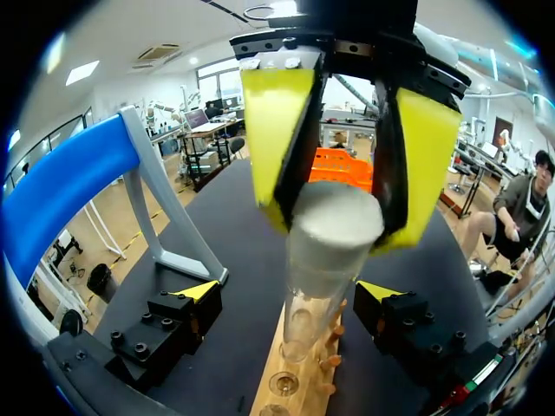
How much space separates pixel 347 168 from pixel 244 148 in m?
3.266

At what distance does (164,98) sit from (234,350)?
5.728 m

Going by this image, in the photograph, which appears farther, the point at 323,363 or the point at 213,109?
the point at 213,109

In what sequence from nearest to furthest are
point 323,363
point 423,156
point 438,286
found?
point 423,156
point 323,363
point 438,286

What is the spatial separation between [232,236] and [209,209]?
12.7 centimetres

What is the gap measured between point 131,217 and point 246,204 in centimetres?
230.0

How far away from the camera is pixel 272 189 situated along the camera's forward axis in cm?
6.9

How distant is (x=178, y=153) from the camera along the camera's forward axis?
367.2 centimetres

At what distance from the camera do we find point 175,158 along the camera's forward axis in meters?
3.407

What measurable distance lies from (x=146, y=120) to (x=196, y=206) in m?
2.620

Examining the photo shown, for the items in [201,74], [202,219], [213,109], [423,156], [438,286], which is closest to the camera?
[423,156]

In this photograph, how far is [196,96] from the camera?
2506mm

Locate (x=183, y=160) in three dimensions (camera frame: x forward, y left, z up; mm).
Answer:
(2535, 1661, 901)

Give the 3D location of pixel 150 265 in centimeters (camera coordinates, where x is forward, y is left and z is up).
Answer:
(28.2, 27.0, -9.7)

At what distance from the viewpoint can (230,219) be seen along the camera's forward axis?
0.390 meters

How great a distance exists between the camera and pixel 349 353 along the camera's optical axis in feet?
0.558

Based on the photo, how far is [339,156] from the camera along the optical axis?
0.482 meters

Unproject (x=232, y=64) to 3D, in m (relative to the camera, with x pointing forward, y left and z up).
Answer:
(3.961, 1.625, 4.600)

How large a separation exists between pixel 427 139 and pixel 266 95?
80mm

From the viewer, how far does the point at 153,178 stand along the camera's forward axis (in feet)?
0.523

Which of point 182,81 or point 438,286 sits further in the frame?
point 182,81

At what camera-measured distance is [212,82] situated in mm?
4378
